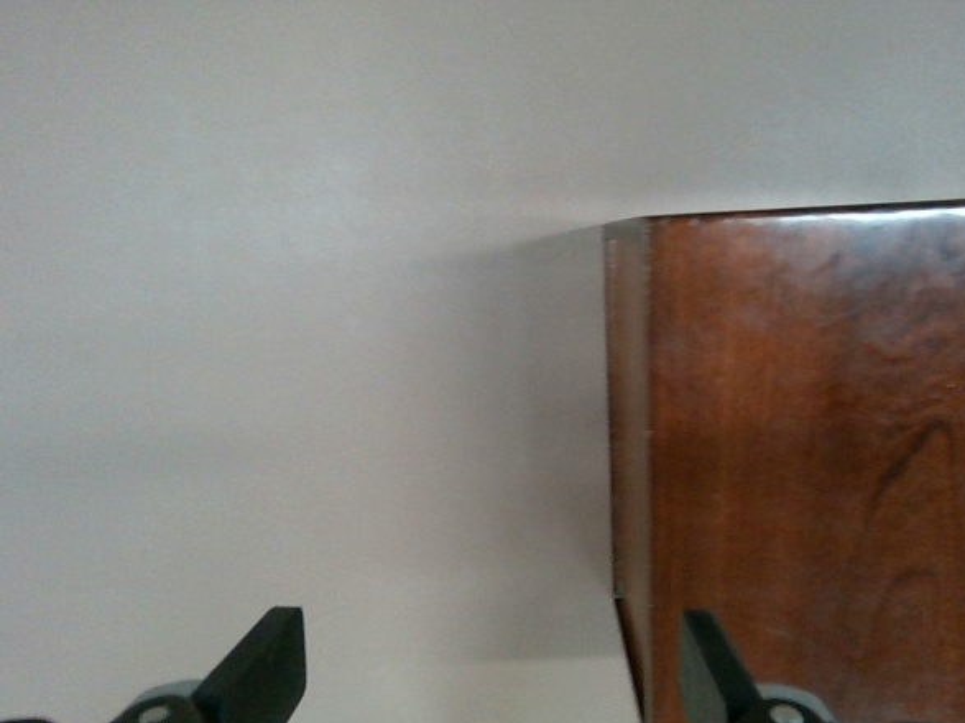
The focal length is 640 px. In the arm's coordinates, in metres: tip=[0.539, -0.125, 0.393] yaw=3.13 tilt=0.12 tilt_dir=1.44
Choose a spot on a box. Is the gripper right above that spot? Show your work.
Box: pixel (837, 477)
Where the gripper would land: (526, 376)
Offset right in the picture ≈ 0.177 m
Offset up in the picture ≈ -0.022 m
Picture right, in the arm's axes = (cos(yaw), sin(yaw)) = (cos(3.13), sin(3.13)) = (-1.000, 0.012)
Picture up, in the arm's axes = (-sin(yaw), cos(yaw)) = (-0.012, -1.000)
Move = offset right × picture right + offset up × picture up = 0.177 × (-1.000, 0.012) + (-0.022) × (-0.012, -1.000) = (-0.177, 0.024) m
Target = tip + move = (0.539, -0.125) + (-0.177, 0.024) = (0.362, -0.101) m
Distance to move = √((-0.177)² + 0.024²) = 0.179 m
Lined up (within 0.02 m)? 0.179 ≥ 0.02, so no
